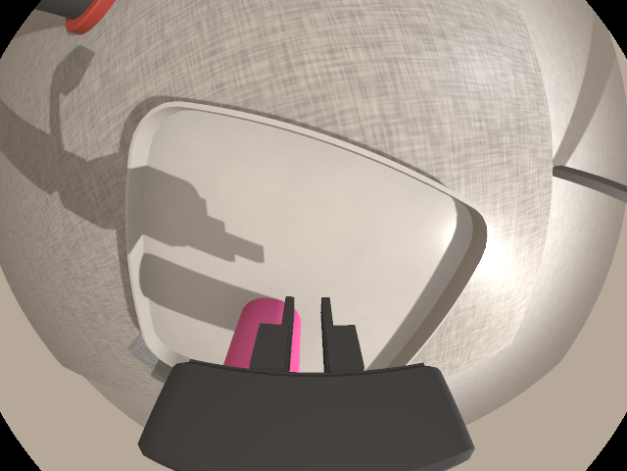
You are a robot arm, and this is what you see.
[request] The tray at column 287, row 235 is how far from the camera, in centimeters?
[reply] That's 16.2 cm.
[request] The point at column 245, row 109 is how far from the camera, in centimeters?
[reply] The point at column 245, row 109 sits about 13.1 cm away.
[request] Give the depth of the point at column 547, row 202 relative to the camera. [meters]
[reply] 0.157 m from the camera.
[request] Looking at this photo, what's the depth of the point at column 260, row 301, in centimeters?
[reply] 17.8 cm or so.
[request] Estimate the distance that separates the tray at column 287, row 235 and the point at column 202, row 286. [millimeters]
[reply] I'd say 93 mm.
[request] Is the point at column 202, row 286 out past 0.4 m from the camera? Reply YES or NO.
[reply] NO
